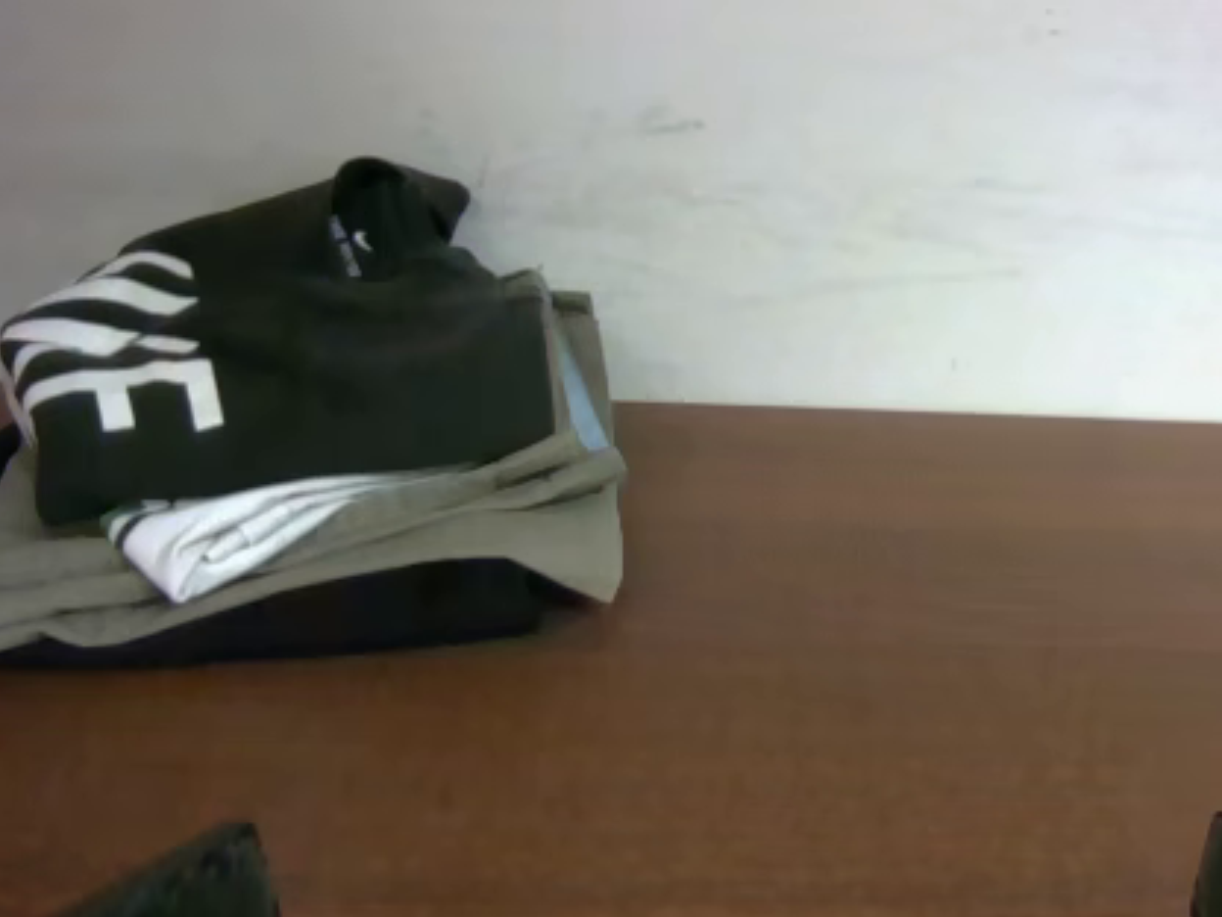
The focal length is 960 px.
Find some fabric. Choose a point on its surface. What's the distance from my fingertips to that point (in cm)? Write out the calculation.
Where the fingertips would meet: pixel (734, 869), depth ≈ 9.5 cm
Fabric: pixel (292, 348), depth ≈ 42.0 cm
Ahead = object depth − fingertip depth = 42.0 − 9.5 = 32.5 cm
Right of the fingertips ≈ -19.9 cm
Down from the fingertips ≈ -11.5 cm
Distance = √(ahead² + right² + down²) = √(32.5² + (-19.9)² + (-11.5)²) = 39.8 cm
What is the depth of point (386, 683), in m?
0.379
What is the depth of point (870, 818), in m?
0.328
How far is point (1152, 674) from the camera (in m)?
0.403
